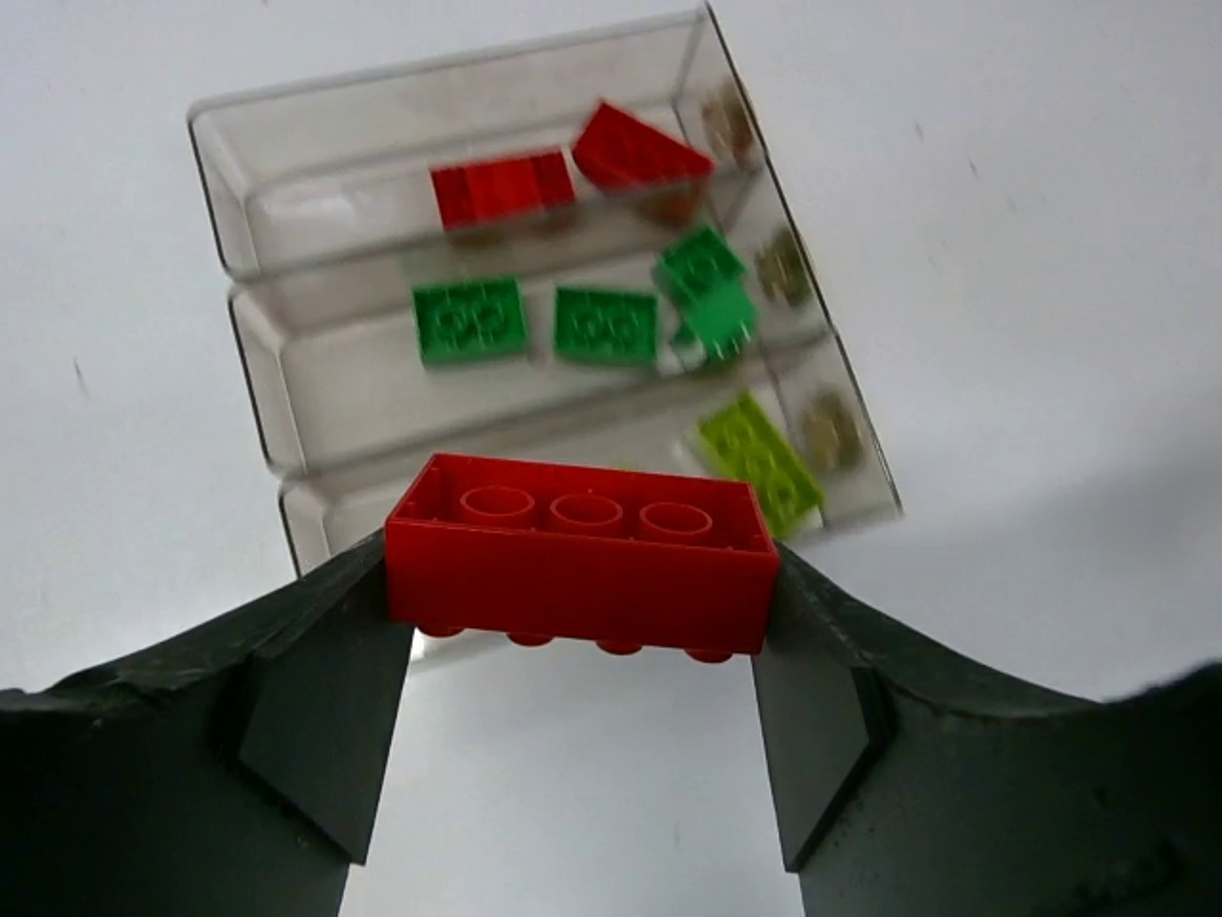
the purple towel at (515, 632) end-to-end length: Not in the image
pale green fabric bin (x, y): No pale green fabric bin visible
red brick pixel: (583, 558)
